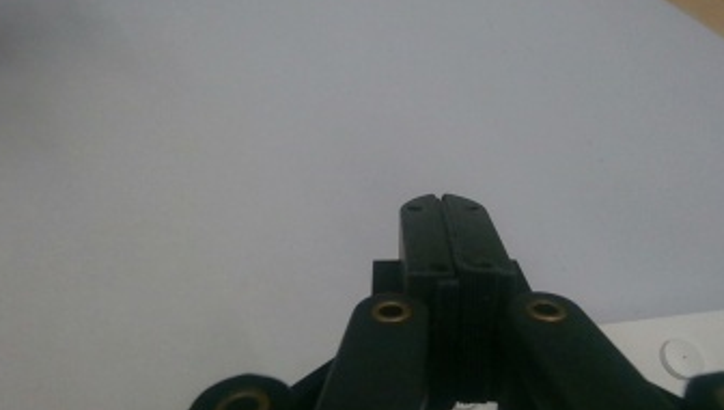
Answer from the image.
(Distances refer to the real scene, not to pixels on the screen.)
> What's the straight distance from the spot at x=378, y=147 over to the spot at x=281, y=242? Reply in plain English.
7.7 centimetres or so.
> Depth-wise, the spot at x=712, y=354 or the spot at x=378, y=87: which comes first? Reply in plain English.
The spot at x=712, y=354.
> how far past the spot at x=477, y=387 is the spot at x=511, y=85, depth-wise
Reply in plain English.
21.3 centimetres farther.
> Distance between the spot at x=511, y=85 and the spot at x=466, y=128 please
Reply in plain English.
Roughly 4.9 centimetres.
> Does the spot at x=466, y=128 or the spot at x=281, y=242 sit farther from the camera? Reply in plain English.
The spot at x=466, y=128.
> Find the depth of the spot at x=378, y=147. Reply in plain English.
26.2 centimetres, roughly.
